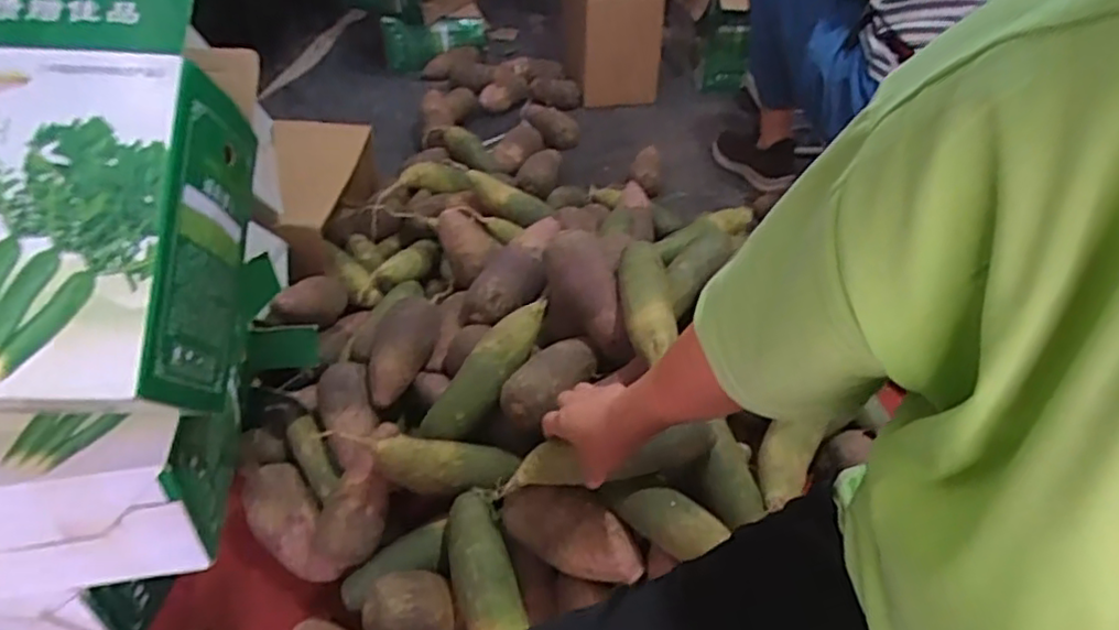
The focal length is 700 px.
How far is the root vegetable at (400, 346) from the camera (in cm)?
87.0
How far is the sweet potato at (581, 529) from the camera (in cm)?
70.1
